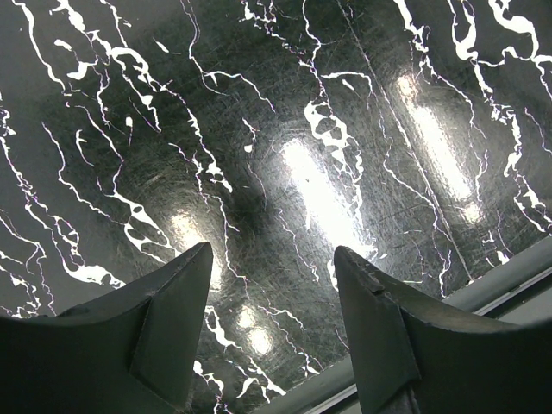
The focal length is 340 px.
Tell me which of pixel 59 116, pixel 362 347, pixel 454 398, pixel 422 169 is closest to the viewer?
pixel 454 398

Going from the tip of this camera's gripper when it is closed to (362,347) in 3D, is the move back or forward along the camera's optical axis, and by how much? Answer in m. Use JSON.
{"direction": "back", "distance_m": 0.041}

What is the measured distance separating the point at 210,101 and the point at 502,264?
0.282 m

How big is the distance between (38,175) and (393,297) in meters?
0.267

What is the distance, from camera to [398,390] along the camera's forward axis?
76 mm

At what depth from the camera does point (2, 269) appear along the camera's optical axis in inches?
10.03

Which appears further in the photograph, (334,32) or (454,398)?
(334,32)

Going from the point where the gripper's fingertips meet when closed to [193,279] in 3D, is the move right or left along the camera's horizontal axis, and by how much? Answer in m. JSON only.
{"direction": "left", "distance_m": 0.028}

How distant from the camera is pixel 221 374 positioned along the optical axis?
283mm

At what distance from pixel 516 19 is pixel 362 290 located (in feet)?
0.934

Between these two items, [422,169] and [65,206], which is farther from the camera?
[422,169]

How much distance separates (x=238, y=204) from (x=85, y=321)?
20.4 cm

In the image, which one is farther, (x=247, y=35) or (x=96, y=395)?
(x=247, y=35)

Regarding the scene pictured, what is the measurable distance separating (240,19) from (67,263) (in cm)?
22.7

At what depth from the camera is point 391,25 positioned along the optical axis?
0.255 metres

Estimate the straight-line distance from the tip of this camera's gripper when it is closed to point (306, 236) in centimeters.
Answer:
12.6

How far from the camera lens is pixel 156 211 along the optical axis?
0.259 m

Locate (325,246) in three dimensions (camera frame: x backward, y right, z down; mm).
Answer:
(-275, 39, 29)

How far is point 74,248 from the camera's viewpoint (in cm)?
25.7

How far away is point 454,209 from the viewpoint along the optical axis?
0.280 metres

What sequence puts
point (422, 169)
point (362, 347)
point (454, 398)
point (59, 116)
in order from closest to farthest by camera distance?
point (454, 398), point (362, 347), point (59, 116), point (422, 169)

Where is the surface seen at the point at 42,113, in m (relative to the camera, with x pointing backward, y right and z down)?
(-0.242, -0.171, -0.070)

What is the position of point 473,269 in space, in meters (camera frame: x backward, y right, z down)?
(-0.290, 0.171, 0.052)

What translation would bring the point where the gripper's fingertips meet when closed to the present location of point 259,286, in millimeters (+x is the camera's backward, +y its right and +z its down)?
(-126, -13, 43)

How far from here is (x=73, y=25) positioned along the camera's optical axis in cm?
23.6

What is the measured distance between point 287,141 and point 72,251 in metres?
0.186

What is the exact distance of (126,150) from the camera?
25.1 centimetres
